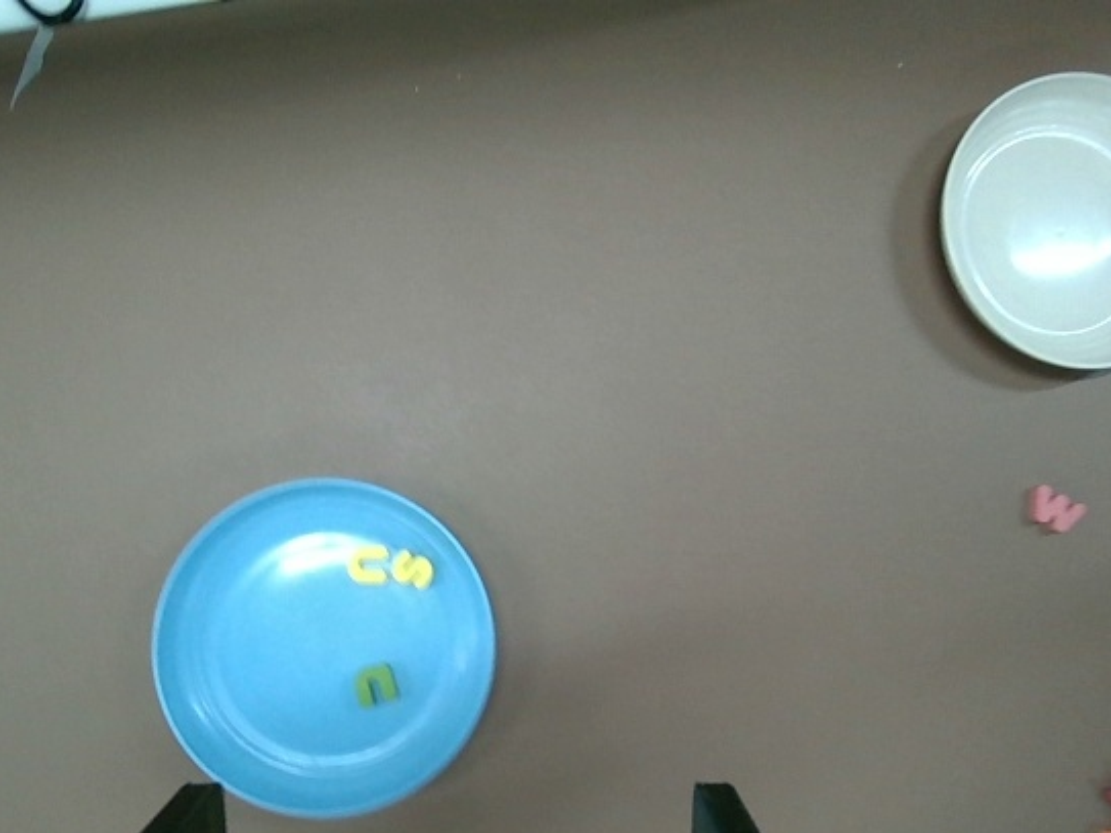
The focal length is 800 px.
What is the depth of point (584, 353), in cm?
50.9
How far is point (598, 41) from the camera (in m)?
0.52
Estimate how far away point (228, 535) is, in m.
0.47
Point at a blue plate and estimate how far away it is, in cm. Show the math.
Position in the image: (326, 639)
Edges: (154, 648), (494, 648)
Size in pixels = 494 − 154 = 340 px
Physical size ≈ 19.7 cm
Depth = focal length × physical size ÷ size in pixels = 800 × 19.7 ÷ 340 = 46.4 cm
